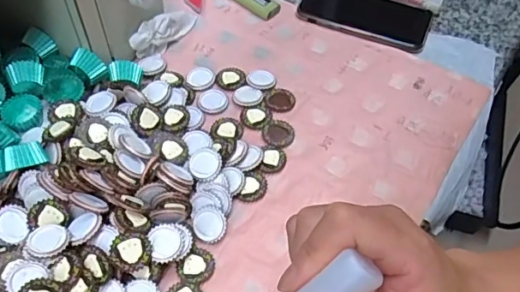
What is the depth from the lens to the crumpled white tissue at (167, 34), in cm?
48.7
